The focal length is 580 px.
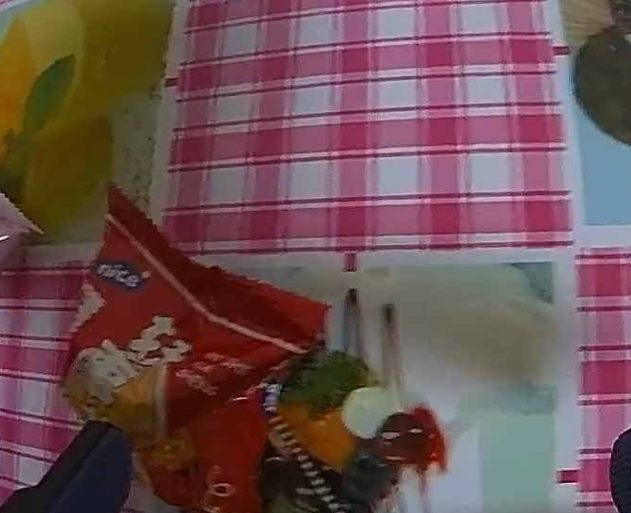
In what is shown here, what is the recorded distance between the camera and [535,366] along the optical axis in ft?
0.468

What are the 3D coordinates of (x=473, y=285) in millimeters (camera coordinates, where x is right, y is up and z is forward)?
(42, -8, 152)

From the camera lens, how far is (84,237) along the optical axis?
0.190 metres

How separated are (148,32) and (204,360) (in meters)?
0.140

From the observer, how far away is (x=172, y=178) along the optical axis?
0.606 feet

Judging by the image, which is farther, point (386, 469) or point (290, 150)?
point (290, 150)

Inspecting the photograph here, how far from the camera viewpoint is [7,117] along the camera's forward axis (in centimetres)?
21.5

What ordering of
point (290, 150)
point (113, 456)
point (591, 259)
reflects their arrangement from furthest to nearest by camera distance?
point (290, 150)
point (591, 259)
point (113, 456)

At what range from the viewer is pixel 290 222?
170mm

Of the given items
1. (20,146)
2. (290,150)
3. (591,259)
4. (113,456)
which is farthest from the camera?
(20,146)

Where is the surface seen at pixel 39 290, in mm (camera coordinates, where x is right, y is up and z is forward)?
(-99, -12, 192)

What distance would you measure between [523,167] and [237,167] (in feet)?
0.283

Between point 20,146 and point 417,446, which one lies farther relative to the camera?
point 20,146

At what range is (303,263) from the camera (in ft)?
0.546

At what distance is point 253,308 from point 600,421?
9.4 cm

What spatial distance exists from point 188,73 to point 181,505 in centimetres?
13.8

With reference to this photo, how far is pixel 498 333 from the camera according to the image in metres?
0.147

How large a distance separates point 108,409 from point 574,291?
0.120 metres

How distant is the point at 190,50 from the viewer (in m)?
0.193

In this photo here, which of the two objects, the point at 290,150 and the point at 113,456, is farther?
the point at 290,150

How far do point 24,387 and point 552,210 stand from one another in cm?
18.3

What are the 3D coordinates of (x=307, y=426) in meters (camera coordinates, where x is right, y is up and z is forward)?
(-0.003, -0.047, 0.155)

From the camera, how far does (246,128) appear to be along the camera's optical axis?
0.181 m
